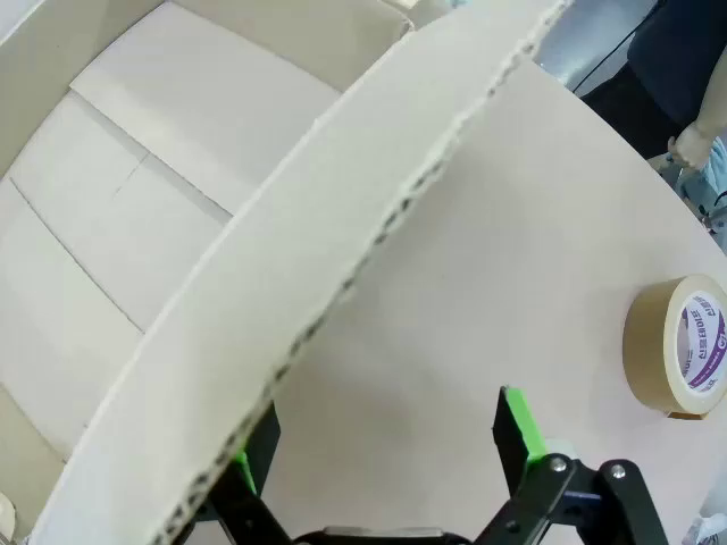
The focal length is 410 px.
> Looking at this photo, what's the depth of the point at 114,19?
24.9cm.
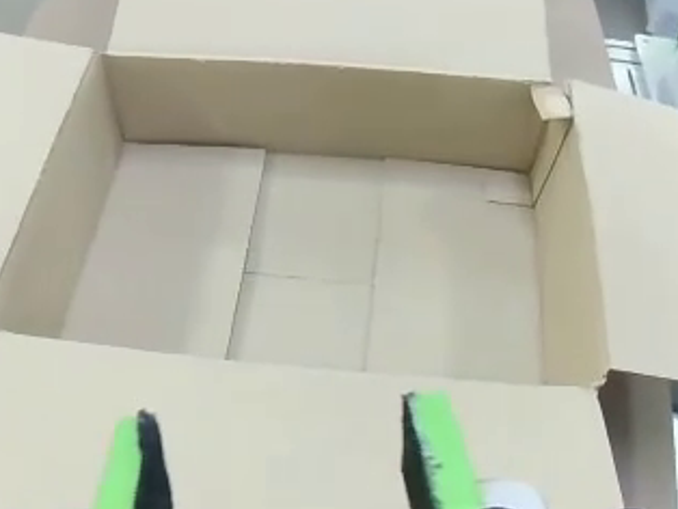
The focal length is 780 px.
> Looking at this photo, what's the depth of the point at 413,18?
58.7cm.
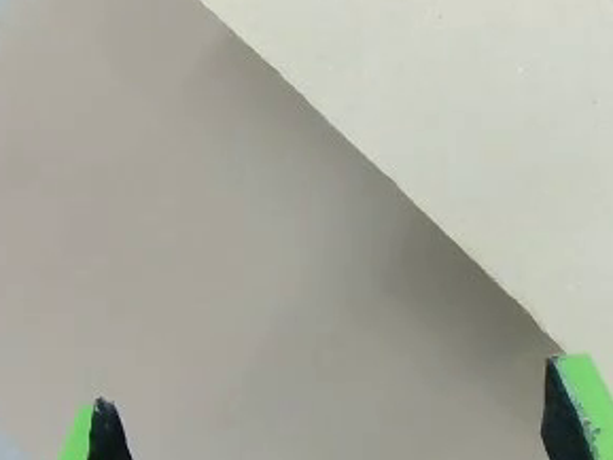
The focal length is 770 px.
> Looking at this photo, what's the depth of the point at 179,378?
49.0cm.
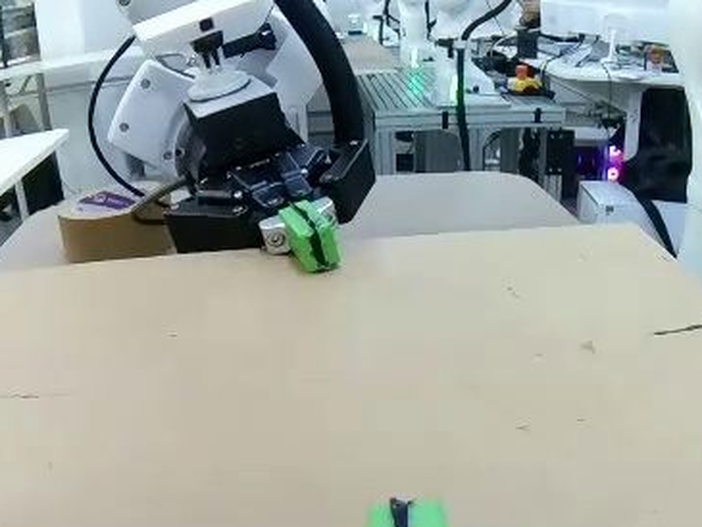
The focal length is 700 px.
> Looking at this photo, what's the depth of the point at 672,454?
18.0cm.
